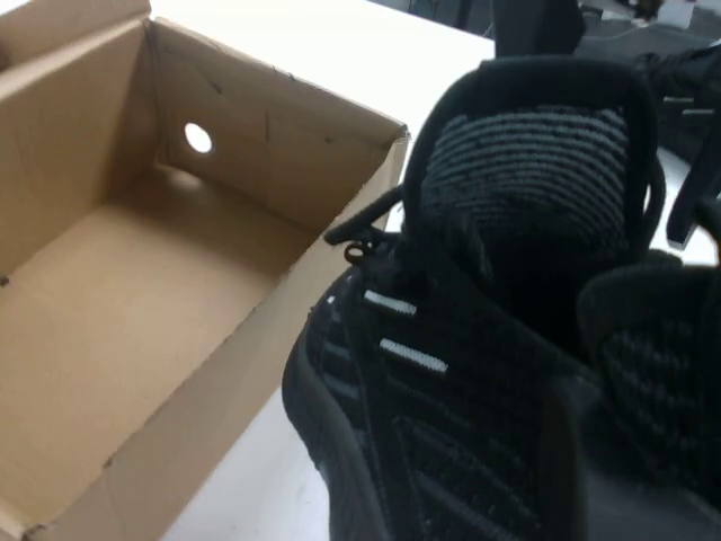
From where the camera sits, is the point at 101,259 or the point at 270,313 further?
the point at 101,259

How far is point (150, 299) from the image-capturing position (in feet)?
1.546

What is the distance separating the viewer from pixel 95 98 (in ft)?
1.520

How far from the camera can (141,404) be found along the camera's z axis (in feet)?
1.369

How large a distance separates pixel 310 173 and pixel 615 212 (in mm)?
325

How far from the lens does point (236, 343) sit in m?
0.322

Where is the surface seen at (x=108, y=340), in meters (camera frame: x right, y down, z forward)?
(-0.160, 0.036, 0.445)

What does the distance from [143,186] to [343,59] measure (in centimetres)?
28.1

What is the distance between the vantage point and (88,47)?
0.445 meters

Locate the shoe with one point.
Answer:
[496, 337]

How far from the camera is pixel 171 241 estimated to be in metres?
0.509

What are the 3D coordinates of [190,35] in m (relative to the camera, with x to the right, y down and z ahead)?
(-0.111, -0.169, 0.463)

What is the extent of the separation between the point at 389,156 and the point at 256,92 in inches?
4.41

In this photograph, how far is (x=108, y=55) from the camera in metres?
0.457

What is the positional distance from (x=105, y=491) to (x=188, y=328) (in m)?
0.195

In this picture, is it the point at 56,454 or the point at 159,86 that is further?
the point at 159,86

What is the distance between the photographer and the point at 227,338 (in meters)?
0.310

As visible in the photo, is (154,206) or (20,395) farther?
(154,206)
